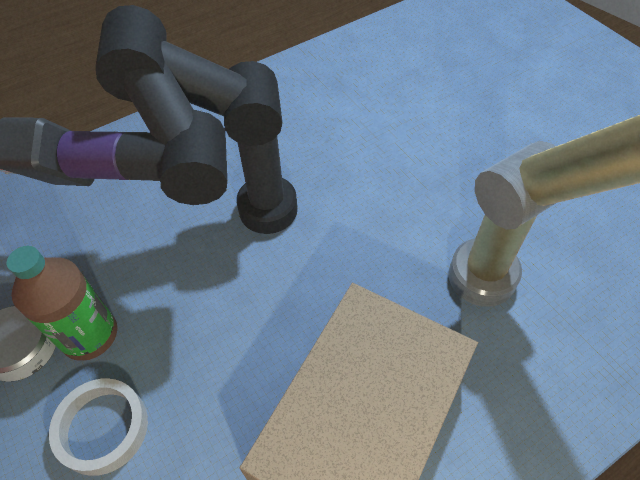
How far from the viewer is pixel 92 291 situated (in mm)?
601

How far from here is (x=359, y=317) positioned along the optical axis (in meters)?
0.58

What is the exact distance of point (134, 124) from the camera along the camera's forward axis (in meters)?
0.86

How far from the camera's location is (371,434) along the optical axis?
1.672ft

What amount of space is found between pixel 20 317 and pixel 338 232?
401mm

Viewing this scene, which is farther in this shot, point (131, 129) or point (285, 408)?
point (131, 129)

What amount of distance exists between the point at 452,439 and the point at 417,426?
0.323ft

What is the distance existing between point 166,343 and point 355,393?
0.826ft

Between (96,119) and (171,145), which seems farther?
(96,119)

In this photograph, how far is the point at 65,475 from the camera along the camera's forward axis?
57.4 cm

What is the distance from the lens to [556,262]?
70.9cm

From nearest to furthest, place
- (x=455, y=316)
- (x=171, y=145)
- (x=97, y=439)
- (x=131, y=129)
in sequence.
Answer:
(x=171, y=145), (x=97, y=439), (x=455, y=316), (x=131, y=129)

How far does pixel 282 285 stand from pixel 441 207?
0.816 feet

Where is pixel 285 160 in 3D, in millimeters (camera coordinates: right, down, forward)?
(-51, -118, 816)

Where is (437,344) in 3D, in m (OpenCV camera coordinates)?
(0.120, 0.106, 0.558)

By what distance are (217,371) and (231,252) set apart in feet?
0.54

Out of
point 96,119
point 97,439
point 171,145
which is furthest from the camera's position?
point 96,119

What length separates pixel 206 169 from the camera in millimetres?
494

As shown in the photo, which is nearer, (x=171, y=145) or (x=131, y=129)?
(x=171, y=145)

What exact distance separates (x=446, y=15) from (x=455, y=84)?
19.0 centimetres

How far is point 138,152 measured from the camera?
515mm

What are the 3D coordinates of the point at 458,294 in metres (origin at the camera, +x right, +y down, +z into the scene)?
(0.172, 0.068, 0.680)

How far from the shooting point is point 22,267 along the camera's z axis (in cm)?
51.7
